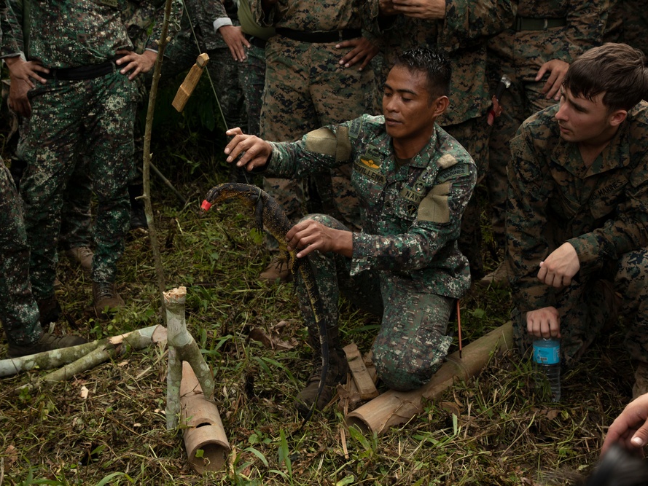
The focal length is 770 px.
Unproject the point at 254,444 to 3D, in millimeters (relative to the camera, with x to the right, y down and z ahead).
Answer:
(-295, 853, 3258)

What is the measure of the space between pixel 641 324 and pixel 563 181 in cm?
74

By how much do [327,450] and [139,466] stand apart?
30.2 inches

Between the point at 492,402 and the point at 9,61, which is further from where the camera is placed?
the point at 9,61

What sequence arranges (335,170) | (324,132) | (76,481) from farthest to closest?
(335,170)
(324,132)
(76,481)

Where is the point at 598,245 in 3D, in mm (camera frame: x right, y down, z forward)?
(1235, 10, 3457)

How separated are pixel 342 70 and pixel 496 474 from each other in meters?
2.52

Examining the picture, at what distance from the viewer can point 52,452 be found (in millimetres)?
3251

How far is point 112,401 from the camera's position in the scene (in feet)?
11.6

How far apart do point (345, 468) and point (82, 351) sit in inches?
60.3

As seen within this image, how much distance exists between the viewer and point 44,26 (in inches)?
161

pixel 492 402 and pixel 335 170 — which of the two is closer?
pixel 492 402

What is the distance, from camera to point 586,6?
164 inches

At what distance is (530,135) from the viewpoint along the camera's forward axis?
362cm

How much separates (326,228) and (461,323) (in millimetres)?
1301

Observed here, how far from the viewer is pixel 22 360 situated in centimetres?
379

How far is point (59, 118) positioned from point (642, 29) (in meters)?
3.44

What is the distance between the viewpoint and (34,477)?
307 centimetres

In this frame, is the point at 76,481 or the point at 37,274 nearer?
the point at 76,481

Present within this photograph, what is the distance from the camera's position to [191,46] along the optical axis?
583 cm

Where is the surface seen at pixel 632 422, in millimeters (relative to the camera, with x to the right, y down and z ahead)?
(730, 426, 1820)

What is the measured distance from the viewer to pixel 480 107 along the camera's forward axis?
4.25 m

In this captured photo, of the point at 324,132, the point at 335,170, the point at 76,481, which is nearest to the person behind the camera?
the point at 76,481
